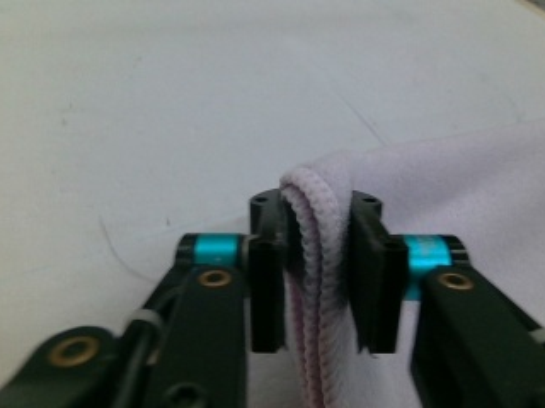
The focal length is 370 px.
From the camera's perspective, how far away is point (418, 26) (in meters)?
0.314

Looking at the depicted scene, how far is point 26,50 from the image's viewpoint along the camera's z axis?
0.634ft

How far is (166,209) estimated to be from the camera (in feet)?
0.488

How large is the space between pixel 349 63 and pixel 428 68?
0.213ft

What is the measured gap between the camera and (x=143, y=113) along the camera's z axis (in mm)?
181

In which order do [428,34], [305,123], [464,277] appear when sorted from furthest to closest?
[428,34] > [305,123] > [464,277]

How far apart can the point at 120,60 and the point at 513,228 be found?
0.223 metres

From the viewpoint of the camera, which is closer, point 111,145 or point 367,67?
point 111,145

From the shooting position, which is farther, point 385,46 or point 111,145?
point 385,46

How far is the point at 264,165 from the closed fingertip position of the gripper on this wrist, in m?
0.068

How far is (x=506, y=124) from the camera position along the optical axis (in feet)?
0.794

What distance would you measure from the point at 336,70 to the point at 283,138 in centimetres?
8.3

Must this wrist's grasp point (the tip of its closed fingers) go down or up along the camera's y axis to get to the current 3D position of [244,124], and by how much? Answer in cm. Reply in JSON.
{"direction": "up", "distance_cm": 4.8}

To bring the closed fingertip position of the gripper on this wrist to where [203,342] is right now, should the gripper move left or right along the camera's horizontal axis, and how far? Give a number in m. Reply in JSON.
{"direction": "left", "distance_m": 0.021}

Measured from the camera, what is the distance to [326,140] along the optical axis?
0.195m

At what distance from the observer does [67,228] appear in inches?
5.32

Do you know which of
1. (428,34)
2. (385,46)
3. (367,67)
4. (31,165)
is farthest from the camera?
(428,34)

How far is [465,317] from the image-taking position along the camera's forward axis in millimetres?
60

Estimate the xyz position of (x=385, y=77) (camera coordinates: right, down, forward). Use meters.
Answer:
(0.077, -0.086, 0.249)

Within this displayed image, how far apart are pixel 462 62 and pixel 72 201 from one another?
11.45 inches

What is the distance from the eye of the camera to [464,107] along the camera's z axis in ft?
0.801

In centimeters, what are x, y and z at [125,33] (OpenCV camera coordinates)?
(-8.8, -10.2, 22.1)

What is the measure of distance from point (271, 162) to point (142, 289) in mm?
83

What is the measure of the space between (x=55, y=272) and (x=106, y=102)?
0.092 m

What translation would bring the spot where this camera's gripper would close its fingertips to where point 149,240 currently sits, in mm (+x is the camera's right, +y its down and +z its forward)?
(-57, 6, 25)

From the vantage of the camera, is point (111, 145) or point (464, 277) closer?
point (464, 277)

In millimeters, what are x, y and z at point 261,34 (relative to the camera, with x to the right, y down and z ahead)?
(-7, -115, 251)
